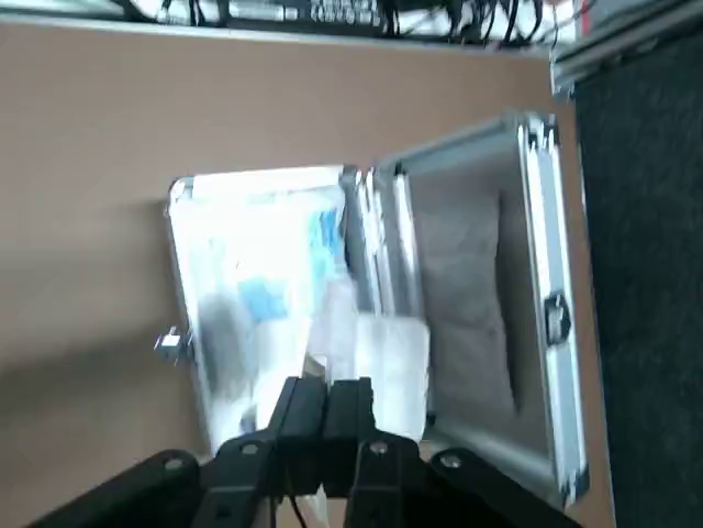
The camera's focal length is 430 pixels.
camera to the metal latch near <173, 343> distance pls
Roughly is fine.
32 cm

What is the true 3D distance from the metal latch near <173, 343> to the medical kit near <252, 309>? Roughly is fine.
7 cm

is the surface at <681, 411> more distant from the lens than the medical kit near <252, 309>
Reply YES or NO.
YES

